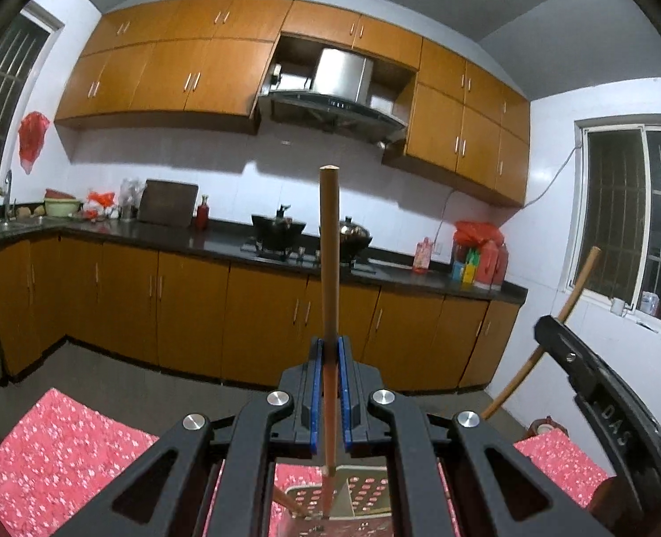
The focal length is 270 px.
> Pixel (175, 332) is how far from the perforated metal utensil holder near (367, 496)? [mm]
1312 millimetres
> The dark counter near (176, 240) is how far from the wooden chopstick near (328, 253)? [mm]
1402 millimetres
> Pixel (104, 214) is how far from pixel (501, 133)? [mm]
2918 millimetres
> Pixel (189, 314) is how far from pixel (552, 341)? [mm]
1400 millimetres
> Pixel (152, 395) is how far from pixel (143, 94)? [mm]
1702 millimetres
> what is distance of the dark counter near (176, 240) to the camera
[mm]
1247 millimetres
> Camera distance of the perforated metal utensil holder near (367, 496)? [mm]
231 millimetres
